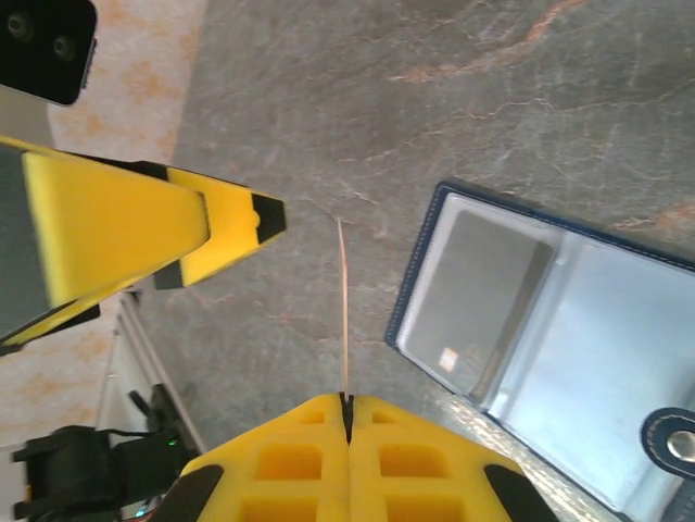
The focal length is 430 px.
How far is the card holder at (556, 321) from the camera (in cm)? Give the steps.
Actual size ≈ 10.4 cm
Opposite edges: (531, 449), (598, 227)
Size in the image = √((598 - 531)² + (449 - 227)²) = 232 px
Depth = focal length × actual size / size in the image = 430 × 10.4 / 232 = 19.3 cm
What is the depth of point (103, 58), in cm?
51.6
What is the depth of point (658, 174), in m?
0.168
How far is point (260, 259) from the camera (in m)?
0.385
